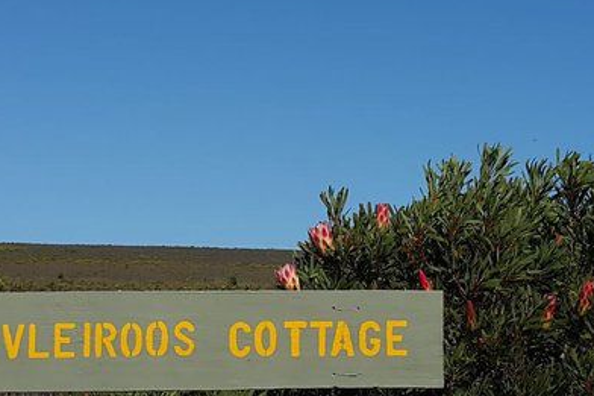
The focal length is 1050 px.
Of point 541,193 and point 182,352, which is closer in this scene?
point 182,352

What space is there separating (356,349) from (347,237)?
137cm

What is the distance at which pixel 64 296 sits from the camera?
4.73 meters

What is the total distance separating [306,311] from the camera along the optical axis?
15.4ft

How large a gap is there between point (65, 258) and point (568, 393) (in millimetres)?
73245

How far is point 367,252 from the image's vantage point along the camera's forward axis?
5914 mm

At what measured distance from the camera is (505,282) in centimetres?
560

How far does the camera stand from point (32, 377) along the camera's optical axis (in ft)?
15.3

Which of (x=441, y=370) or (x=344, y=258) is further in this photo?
(x=344, y=258)

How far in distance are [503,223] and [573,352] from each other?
2.53 ft

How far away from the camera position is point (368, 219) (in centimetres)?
605

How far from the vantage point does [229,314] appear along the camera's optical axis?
4.72 meters

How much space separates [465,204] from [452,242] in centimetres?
25

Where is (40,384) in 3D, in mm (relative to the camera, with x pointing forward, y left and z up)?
(4668, 1122, -815)

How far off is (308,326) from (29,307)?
4.07 feet

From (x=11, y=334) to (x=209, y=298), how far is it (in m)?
0.89

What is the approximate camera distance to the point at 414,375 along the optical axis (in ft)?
15.4

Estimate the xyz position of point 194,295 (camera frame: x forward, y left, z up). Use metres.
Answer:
(4.73, 0.46, -0.43)

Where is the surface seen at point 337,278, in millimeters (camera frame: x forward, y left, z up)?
(6049, -232, -461)

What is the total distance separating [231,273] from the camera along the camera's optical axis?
65.6 metres

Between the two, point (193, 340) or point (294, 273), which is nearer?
point (193, 340)
